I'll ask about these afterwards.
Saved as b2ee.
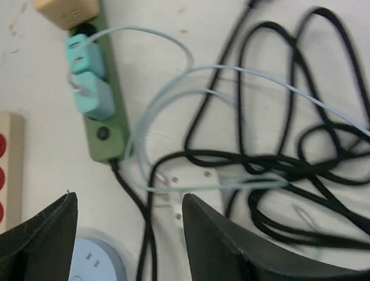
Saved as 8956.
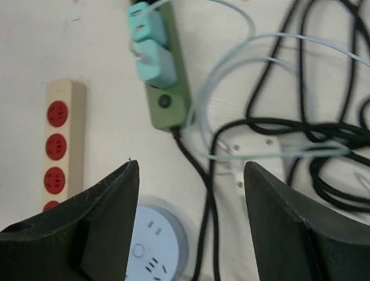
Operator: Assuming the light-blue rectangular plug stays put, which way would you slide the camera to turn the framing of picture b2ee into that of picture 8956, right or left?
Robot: left
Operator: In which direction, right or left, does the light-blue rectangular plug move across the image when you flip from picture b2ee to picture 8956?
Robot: right
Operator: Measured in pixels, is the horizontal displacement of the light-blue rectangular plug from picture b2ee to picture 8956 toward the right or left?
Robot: right
